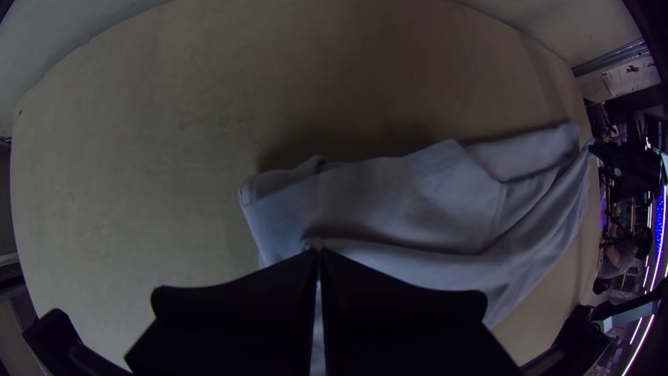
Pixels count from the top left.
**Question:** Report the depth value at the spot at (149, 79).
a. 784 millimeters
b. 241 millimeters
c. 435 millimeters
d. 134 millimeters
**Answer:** d. 134 millimeters

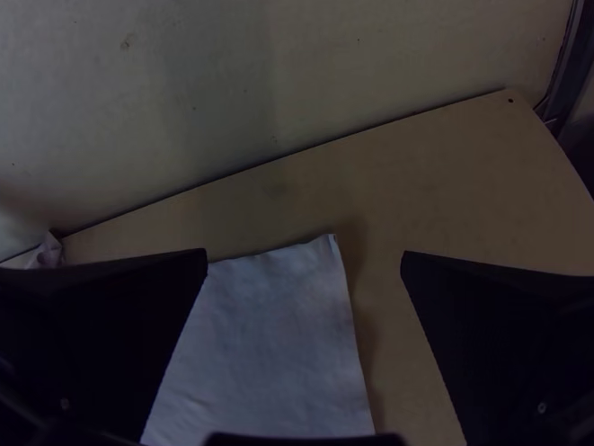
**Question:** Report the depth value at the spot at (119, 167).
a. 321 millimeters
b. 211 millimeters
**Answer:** a. 321 millimeters

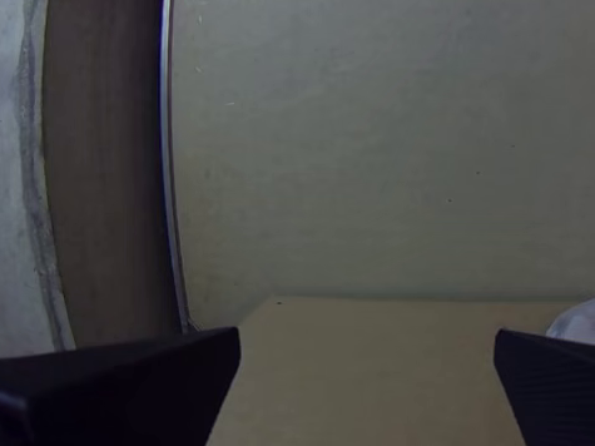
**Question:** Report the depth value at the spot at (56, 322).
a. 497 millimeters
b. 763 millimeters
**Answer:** a. 497 millimeters

